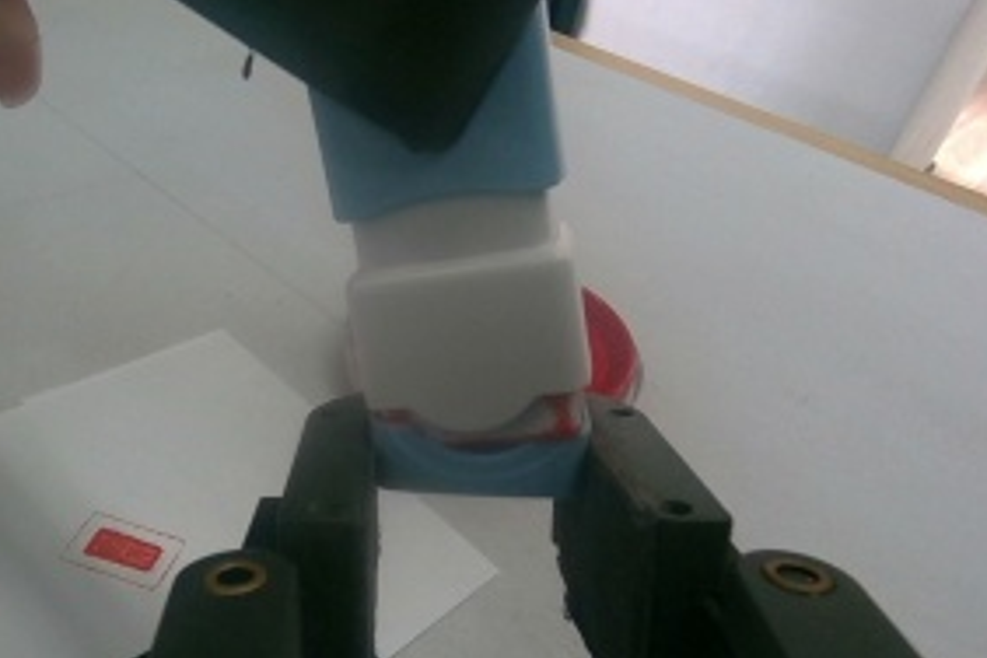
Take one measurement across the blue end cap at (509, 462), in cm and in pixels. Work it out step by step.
Real size ≈ 2.3 cm
Edges: (378, 455), (580, 466)
Size in pixels = sqrt((580 - 378)^2 + (466 - 455)^2) = 202 px
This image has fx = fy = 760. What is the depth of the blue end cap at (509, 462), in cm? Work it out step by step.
Depth = focal length * real size / size in pixels = 760 * 2.3 / 202 = 8.7 cm
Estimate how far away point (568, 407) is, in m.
0.086
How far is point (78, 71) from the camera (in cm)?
34.0
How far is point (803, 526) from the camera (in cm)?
18.5
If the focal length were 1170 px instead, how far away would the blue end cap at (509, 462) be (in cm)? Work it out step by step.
Depth = focal length * real size / size in pixels = 1170 * 2.3 / 202 = 13.3 cm
